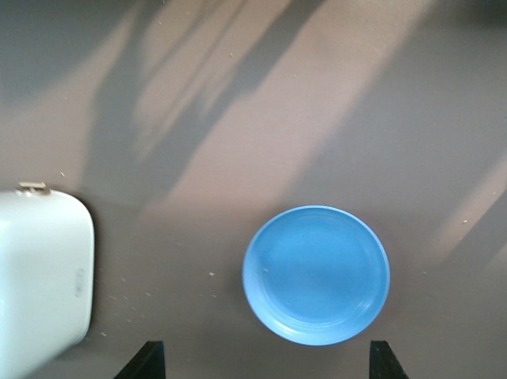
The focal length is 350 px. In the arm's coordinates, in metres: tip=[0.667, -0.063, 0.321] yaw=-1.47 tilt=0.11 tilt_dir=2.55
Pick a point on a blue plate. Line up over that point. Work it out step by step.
Blue plate: at (316, 264)
Spot straight below the gripper: (298, 222)
Gap right in the picture ≈ 0.024 m
Gap up in the picture ≈ -0.063 m
Picture right, in the arm's axes = (cos(yaw), sin(yaw)) = (cos(-1.47), sin(-1.47)) = (0.101, -0.995)
Picture up, in the arm's axes = (-sin(yaw), cos(yaw)) = (0.995, 0.101)
Move = gap right × picture right + gap up × picture up = 0.024 × (0.101, -0.995) + (-0.063) × (0.995, 0.101) = (-0.060, -0.030) m
Goal = tip + move = (0.667, -0.063) + (-0.060, -0.030) = (0.607, -0.093) m
Distance to move = √((-0.060)² + (-0.030)²) = 0.067 m
Lined up before the move (within 0.02 m)? 0.067 ≥ 0.02, so no
